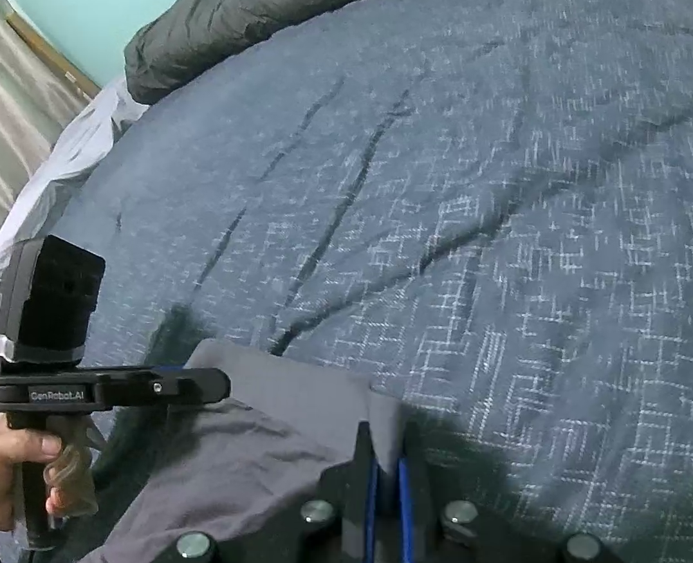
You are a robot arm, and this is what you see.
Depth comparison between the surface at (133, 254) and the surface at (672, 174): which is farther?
The surface at (133, 254)

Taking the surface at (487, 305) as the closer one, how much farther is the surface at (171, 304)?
Approximately 13.5 centimeters

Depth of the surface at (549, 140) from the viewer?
Approximately 21.7 centimeters

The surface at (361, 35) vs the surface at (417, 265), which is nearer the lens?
The surface at (417, 265)

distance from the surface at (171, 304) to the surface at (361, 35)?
Approximately 46.3 centimeters

